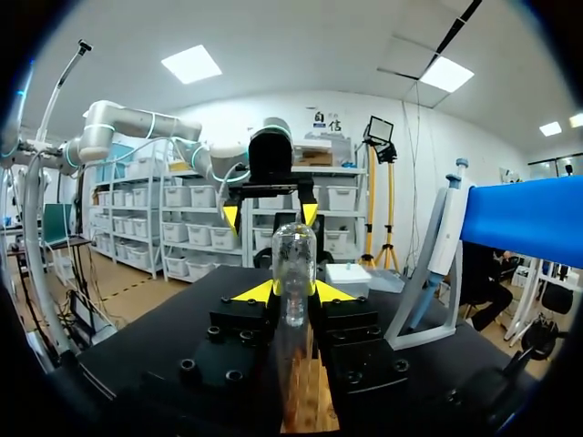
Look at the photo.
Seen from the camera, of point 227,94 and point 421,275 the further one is point 227,94.
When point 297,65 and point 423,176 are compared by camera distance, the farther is point 423,176.
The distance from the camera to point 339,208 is 6 ft.
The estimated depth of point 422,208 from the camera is 7 ft.
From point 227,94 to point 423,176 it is 10 ft.
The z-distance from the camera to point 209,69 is 5 ft.
